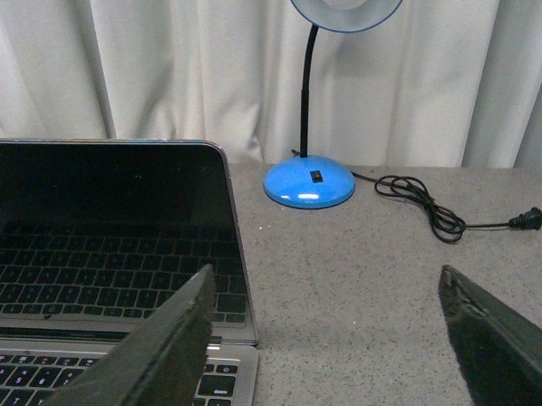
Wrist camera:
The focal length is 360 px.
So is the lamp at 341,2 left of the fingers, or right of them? right
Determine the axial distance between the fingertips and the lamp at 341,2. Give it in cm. 31.9 cm
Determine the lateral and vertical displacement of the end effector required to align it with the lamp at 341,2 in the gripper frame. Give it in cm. 4.0 cm right, then 5.6 cm up
